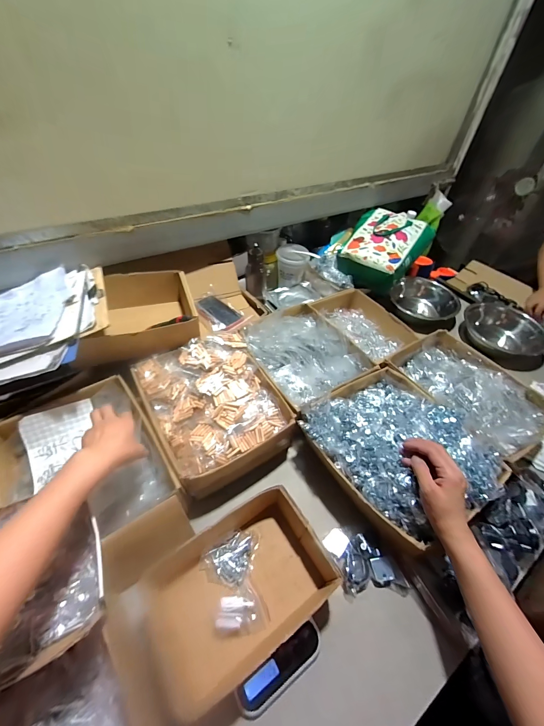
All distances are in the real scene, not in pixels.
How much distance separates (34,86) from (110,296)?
379mm

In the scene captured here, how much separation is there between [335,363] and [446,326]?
2.040 ft

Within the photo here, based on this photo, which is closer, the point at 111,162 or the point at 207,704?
the point at 207,704

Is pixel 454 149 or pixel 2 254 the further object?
pixel 454 149

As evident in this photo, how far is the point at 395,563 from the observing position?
1.688 ft

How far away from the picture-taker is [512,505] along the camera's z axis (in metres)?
0.561

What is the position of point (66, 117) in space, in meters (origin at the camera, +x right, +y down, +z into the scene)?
(-0.395, -0.471, 0.544)

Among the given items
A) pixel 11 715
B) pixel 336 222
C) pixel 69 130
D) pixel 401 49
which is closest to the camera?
pixel 11 715

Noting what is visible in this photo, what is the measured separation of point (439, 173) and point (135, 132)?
1118mm

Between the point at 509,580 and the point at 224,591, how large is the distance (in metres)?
0.487

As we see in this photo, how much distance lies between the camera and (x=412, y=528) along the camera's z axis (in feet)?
1.603

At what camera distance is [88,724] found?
373 millimetres

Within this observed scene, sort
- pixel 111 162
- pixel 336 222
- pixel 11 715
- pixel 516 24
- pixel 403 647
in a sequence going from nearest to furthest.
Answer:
pixel 11 715, pixel 403 647, pixel 111 162, pixel 516 24, pixel 336 222

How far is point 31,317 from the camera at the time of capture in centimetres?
57.3

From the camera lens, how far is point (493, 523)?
542mm

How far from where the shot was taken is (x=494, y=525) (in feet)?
1.775

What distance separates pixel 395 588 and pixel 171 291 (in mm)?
835

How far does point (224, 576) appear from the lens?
47.1 cm

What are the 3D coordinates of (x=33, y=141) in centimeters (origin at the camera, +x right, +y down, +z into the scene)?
(-44.8, -41.5, 53.2)

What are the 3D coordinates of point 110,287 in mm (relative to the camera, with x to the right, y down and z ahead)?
(-399, -186, 700)

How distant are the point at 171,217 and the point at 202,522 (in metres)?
0.718

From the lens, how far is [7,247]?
584 mm

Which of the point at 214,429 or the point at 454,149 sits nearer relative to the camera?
the point at 214,429
